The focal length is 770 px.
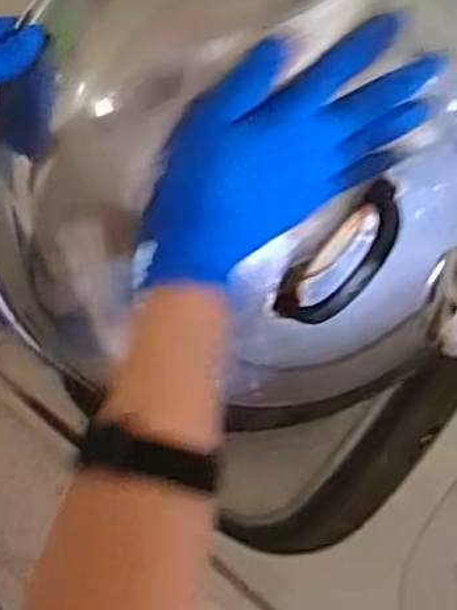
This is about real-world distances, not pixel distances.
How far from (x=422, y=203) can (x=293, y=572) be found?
27.7cm

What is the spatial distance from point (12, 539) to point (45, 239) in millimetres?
216

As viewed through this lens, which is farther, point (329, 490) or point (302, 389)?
point (329, 490)

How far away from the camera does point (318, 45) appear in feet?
1.320

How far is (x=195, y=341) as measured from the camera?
38.3 centimetres

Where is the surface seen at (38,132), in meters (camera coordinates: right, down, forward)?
(-0.120, -0.109, 0.475)

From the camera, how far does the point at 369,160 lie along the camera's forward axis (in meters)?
0.449

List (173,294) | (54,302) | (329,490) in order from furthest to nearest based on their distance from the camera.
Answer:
(329,490), (54,302), (173,294)

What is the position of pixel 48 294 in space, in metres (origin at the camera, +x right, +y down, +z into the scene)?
(-0.129, -0.008, 0.542)

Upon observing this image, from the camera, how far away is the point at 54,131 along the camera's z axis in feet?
1.565

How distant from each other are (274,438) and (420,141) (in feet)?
1.334

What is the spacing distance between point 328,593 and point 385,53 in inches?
14.77

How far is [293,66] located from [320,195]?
7.6cm

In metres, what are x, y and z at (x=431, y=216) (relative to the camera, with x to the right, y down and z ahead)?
(0.129, -0.057, 0.514)

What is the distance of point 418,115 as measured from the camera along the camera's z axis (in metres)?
0.447

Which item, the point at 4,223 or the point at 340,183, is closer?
the point at 340,183

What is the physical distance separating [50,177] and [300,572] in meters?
0.332

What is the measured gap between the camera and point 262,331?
1.691ft

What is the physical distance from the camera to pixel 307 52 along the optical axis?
1.320 ft

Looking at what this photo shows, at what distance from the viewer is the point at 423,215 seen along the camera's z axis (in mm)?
509

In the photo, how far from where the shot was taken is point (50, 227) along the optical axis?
0.518 m

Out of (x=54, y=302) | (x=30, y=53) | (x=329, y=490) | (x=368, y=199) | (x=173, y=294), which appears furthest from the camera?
(x=329, y=490)

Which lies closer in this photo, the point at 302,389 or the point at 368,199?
the point at 368,199
